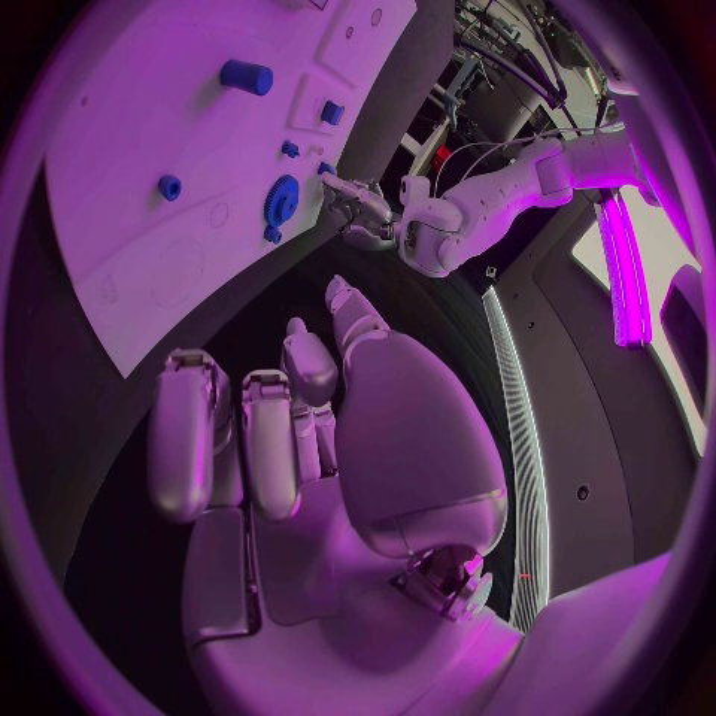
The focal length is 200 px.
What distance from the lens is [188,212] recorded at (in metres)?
0.12

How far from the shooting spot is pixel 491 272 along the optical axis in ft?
8.23

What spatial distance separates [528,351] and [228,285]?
227.9cm

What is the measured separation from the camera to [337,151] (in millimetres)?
275

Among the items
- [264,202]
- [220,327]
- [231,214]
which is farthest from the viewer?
[220,327]

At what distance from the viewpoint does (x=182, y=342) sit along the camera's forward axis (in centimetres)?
21.1

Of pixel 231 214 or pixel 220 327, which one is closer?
pixel 231 214

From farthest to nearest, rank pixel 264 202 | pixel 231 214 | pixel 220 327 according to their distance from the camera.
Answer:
1. pixel 220 327
2. pixel 264 202
3. pixel 231 214

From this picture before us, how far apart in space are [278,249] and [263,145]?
0.620 ft

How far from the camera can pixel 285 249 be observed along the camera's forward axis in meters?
0.35

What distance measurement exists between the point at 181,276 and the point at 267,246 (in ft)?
0.51

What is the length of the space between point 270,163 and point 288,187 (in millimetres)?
43

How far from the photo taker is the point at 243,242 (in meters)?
0.22

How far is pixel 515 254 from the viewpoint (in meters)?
2.31

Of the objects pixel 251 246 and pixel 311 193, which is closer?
pixel 251 246

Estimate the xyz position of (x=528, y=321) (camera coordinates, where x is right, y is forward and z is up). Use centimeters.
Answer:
(192.2, 167.4, 31.5)

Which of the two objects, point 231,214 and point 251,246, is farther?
point 251,246

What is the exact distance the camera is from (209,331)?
263 mm

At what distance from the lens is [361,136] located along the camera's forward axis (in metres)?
0.30

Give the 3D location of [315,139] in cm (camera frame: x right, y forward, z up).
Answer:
(-4.9, 20.8, 23.5)

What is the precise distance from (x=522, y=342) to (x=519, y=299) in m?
0.65

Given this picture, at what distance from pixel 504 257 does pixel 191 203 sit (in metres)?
3.52

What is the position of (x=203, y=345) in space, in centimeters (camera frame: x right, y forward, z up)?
(-23.0, 26.2, 1.5)
